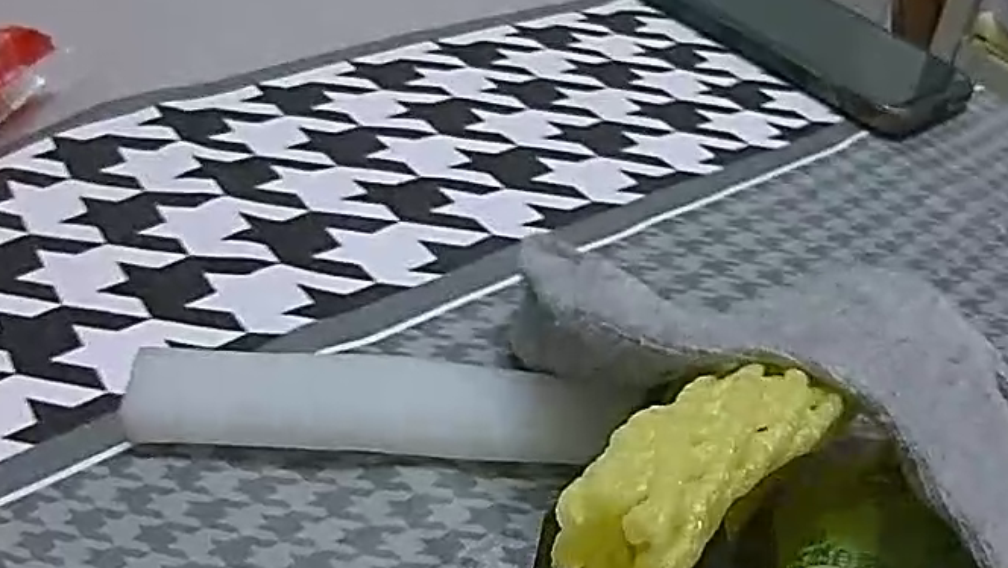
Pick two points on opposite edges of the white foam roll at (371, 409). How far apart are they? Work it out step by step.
Physical span ≈ 2.1 cm
Opposite edges: (369, 454), (375, 354)
Span in the image = √((375 - 369)² + (454 - 354)²) = 100 px
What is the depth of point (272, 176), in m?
0.248
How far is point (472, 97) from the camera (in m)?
0.303
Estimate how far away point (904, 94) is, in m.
0.341
